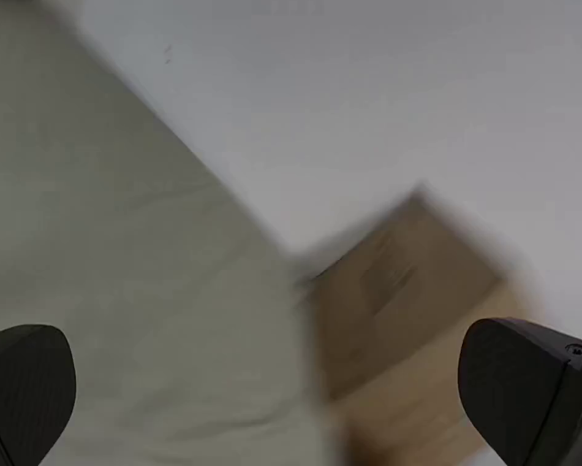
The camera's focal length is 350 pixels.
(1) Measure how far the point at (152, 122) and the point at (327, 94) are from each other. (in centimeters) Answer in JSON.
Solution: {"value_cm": 54.9}
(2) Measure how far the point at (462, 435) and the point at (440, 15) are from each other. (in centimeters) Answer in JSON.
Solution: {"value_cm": 127.8}
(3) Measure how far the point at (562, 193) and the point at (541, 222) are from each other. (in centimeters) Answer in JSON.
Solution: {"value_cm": 15.5}
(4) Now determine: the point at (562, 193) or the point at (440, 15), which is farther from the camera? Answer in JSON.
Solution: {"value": "point at (562, 193)"}
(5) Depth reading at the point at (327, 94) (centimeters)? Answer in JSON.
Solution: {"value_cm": 103.2}
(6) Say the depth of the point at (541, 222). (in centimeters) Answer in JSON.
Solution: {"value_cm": 121.5}
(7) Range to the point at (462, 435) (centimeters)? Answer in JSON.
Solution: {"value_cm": 81.5}
